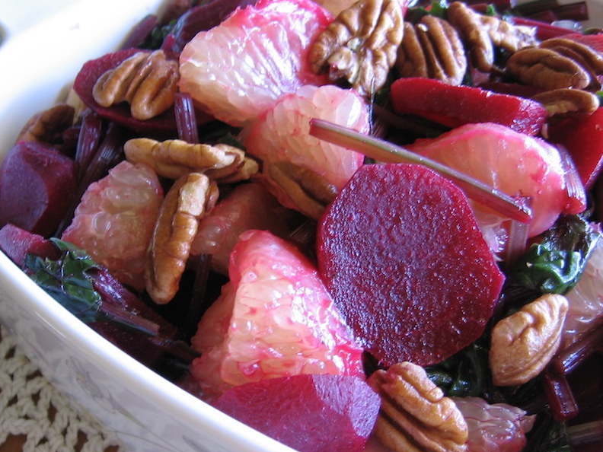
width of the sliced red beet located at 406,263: 5 cm
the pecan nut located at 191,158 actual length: 3 cm
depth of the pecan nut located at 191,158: 25 cm
